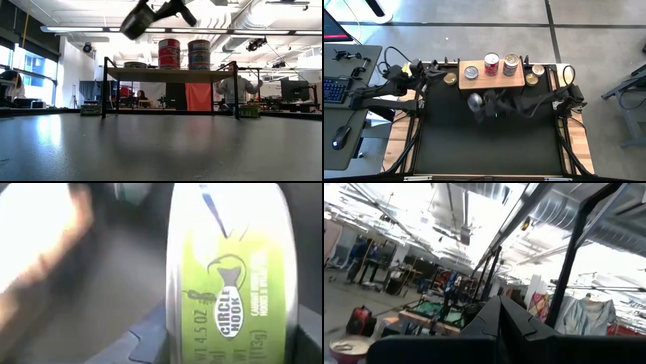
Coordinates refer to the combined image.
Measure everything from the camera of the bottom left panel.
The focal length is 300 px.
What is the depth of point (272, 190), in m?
0.087
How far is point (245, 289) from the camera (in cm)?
7.3
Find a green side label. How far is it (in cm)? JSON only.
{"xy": [232, 317], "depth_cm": 7.3}
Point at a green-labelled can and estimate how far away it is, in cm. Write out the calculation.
Pixel: (232, 291)
Edge pixels: (166, 291), (296, 291)
Span in pixels = 296 - 166 = 130 px
Actual span ≈ 3.3 cm
Depth = focal length * actual span / span in pixels = 300 * 3.3 / 130 = 7.6 cm
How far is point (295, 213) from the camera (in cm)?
37.2
